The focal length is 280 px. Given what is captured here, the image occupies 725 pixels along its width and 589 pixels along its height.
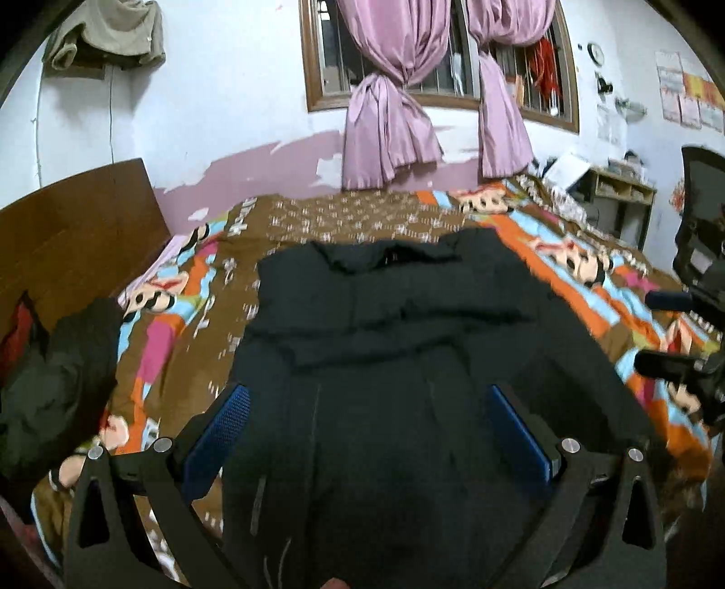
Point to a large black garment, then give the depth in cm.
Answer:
[390,345], 32.5 cm

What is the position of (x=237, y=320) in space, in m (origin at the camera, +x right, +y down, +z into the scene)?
(-0.213, 0.025, 0.428)

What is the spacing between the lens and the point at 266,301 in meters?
0.38

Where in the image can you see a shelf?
[621,190]

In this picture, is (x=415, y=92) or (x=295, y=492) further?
(x=415, y=92)

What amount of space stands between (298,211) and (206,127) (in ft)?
2.09

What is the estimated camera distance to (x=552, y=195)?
1.03m

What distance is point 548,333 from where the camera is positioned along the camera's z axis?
0.34 m

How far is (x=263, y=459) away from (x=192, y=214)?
126.3 cm

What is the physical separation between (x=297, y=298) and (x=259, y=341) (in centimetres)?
8.1

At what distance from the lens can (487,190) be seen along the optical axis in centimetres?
111.9

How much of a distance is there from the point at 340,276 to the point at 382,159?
86.4 cm

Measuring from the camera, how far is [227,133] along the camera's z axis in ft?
3.03

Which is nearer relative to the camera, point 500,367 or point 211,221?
point 500,367

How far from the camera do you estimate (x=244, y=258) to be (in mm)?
673

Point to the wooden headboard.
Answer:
[77, 227]

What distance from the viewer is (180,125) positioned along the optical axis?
821 mm

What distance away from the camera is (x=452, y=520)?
0.578 ft

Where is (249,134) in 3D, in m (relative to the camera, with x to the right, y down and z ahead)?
(-0.499, -0.736, 0.958)

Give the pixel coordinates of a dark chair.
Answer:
(703,218)

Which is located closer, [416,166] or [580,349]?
[580,349]
